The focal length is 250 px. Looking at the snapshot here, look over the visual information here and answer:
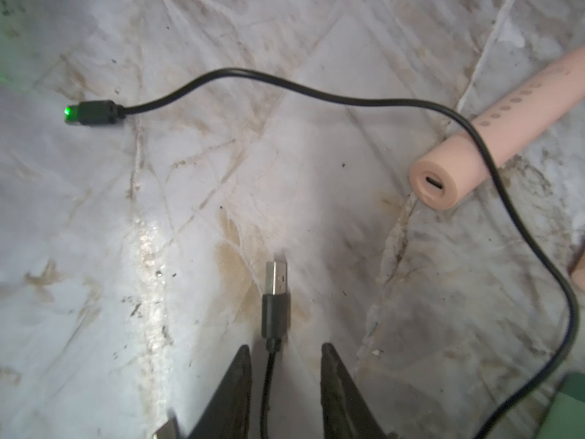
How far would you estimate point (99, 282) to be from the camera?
9.8 cm

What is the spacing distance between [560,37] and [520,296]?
15.3 centimetres

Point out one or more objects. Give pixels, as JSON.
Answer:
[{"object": "cable", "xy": [359, 101]}]

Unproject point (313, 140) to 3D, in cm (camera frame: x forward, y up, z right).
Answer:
(12.1, 3.6, 1.0)

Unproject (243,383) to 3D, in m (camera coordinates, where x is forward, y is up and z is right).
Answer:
(0.075, -0.047, -0.015)

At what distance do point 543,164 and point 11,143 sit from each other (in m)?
0.261

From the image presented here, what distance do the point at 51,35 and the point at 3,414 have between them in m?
0.147

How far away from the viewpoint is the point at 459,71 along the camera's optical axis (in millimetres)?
140

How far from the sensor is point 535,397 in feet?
0.395

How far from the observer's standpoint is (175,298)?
102 millimetres

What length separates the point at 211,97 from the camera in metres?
0.116

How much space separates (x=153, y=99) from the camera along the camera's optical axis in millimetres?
112

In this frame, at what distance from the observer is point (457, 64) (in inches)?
5.55

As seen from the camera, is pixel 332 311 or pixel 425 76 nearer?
pixel 332 311

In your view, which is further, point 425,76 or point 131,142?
point 425,76

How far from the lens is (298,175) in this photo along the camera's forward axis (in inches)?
4.63
